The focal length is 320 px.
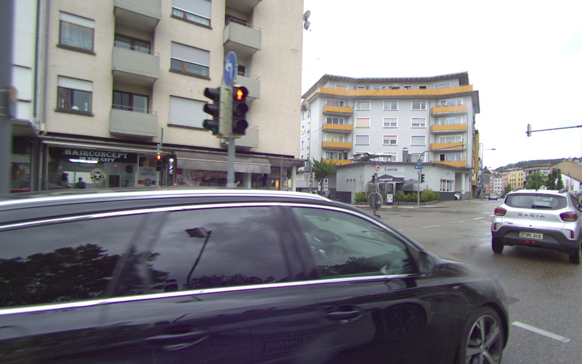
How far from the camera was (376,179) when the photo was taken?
37.0 m

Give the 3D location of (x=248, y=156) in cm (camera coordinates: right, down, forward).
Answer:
(-263, -150, 1950)

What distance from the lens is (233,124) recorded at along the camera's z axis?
546 cm

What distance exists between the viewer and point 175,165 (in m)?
17.8

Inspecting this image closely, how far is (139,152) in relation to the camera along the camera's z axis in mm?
18372

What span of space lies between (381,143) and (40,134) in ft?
153

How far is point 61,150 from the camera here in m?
14.9

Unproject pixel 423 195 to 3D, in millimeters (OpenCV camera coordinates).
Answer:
(14488, 1414, 34356)

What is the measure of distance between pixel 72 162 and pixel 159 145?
42.2 feet

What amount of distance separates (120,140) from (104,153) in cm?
105

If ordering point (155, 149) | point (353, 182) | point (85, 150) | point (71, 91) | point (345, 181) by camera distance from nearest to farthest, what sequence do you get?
point (85, 150)
point (155, 149)
point (71, 91)
point (353, 182)
point (345, 181)

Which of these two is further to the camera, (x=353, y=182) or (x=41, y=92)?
(x=353, y=182)

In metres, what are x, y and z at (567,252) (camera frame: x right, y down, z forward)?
(5.36, 1.32, 6.10)

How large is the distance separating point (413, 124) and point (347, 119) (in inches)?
421

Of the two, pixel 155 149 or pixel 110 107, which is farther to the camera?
pixel 155 149

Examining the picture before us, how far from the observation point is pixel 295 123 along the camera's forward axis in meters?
21.9

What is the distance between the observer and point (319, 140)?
171 feet

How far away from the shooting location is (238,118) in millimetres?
5512

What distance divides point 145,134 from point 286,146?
28.9 ft

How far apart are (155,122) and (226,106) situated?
503 inches

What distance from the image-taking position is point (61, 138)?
47.7 feet

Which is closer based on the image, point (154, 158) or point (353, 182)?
point (154, 158)

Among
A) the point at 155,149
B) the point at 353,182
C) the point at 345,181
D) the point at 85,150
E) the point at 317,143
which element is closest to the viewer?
the point at 85,150
